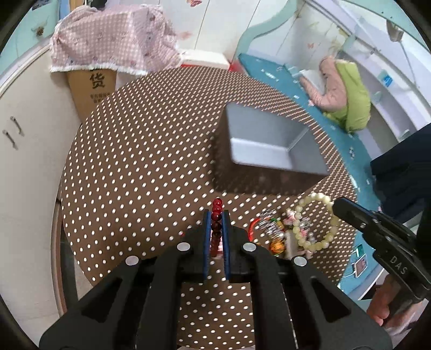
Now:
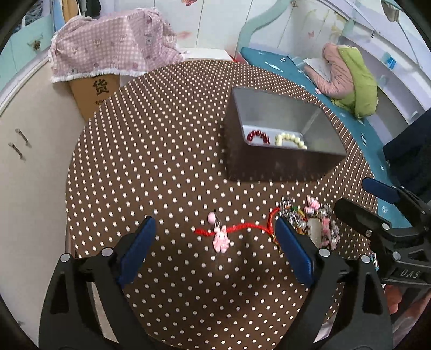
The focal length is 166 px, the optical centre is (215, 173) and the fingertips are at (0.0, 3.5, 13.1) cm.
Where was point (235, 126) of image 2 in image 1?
[225, 142]
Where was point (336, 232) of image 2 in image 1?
[313, 243]
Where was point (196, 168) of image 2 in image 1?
[186, 177]
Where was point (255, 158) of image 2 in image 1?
[243, 174]
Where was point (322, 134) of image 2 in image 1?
[306, 154]
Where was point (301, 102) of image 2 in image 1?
[290, 121]
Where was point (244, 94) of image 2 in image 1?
[237, 111]
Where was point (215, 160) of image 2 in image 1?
[205, 170]
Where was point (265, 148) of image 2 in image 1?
[250, 166]
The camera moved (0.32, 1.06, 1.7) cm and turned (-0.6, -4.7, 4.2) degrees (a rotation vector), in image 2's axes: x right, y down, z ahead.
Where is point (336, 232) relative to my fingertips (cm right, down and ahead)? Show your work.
In image 1: (313, 243)
Lens distortion: too large to triangulate
Depth ≈ 16.7 cm
Right of the camera ≈ 16.2 cm
Down from the camera ≈ 7.9 cm
From the fingertips = (right, down, depth) − fingertips = (16.2, 7.9, 16.7) − (0.0, 3.5, 13.1) = (16.2, 4.4, 3.6) cm
Is that point where the fingertips would close? no
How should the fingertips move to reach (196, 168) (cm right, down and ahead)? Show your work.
In image 1: (186, 177)
Lens distortion: small
Without the rotation = (186, 177) rotated by (0.6, 4.7, -4.2) degrees = (200, 177)
Shift in y = 177 − 168 = 9 px, too small to triangulate
Depth ≈ 19.5 cm
Right of the camera = (x − centre x) × depth ÷ focal length = (196 − 215) × 19.5 ÷ 166 = -2.2 cm
Down from the camera = (y − centre y) × depth ÷ focal length = (168 − 173) × 19.5 ÷ 166 = -0.6 cm
From the fingertips = (right, down, depth) − fingertips = (-2.2, -0.6, 19.5) − (0.0, 3.5, 13.1) = (-2.2, -4.1, 6.4) cm
Is that point where the fingertips would close? no
